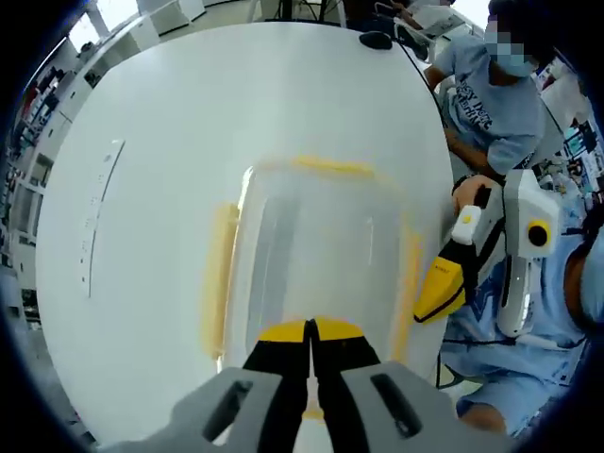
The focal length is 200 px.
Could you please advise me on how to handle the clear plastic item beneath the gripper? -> Grip it gently by its rim and lift it slowly, keeping it level.
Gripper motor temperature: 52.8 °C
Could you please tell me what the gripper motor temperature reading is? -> The gripper motor temperature is 52.8 °C.
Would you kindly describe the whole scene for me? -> A gripper with yellow-tipped fingers is positioned over a translucent, rectangular plastic item edged with yellow strips. On the right, people in light blue shirts are close by, one of them wearing a face mask, and a white and yellow device with a similar gripper is visible. The background looks like a busy indoor workspace with cabinets and equipment.
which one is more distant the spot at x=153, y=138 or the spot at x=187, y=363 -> spot at x=153, y=138
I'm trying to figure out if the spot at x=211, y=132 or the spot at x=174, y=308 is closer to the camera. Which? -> spot at x=174, y=308
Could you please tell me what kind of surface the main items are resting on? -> A smooth white tabletop.
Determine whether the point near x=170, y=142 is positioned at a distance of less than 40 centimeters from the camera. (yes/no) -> yes
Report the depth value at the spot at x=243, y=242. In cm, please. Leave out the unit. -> 19.5
